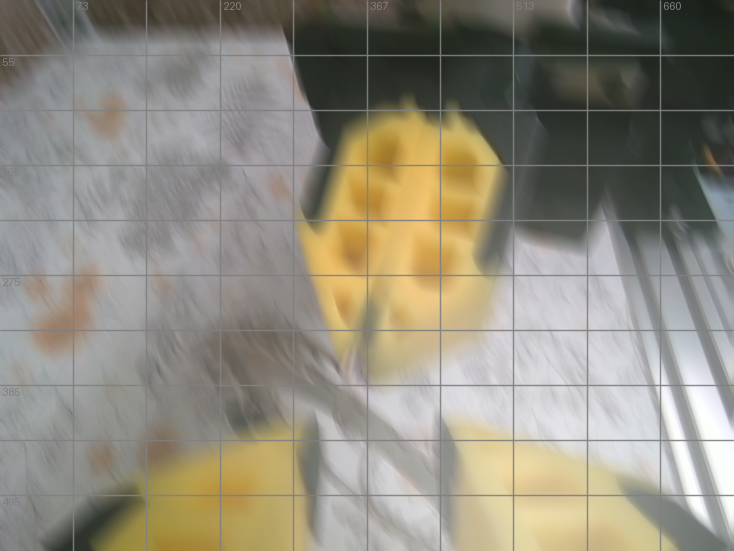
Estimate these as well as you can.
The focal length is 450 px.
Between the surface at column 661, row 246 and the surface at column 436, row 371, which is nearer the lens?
The surface at column 436, row 371, it seems.
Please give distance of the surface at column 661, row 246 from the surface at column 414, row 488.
Around 27.9cm, point to point.
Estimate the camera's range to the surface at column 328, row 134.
Looks like 11.4cm.
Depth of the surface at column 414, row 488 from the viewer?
About 26.3cm from the camera.
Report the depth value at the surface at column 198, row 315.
The depth is 34.6cm.
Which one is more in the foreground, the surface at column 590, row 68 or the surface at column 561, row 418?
The surface at column 590, row 68 sits closer.
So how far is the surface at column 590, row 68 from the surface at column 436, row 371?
Just about 22.7cm.
